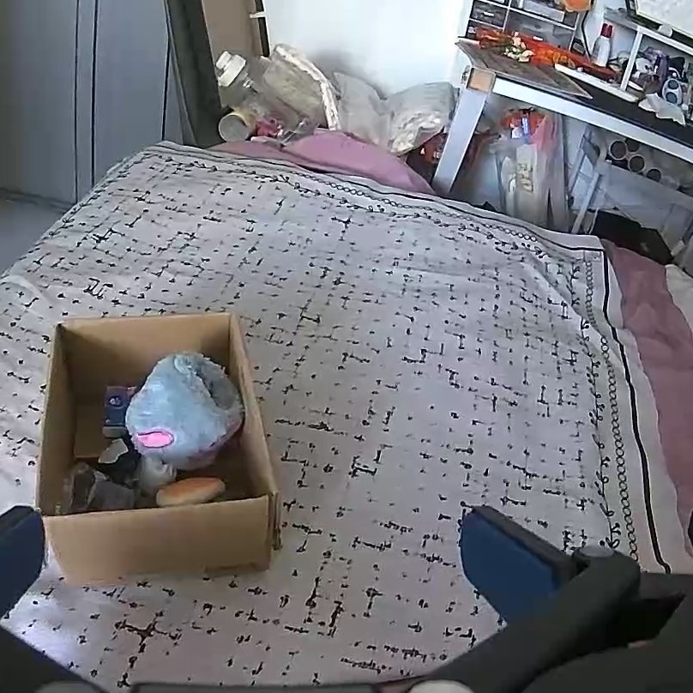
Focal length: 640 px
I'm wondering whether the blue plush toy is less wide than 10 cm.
yep
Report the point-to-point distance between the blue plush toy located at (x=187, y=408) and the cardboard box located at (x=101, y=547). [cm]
11.4 cm
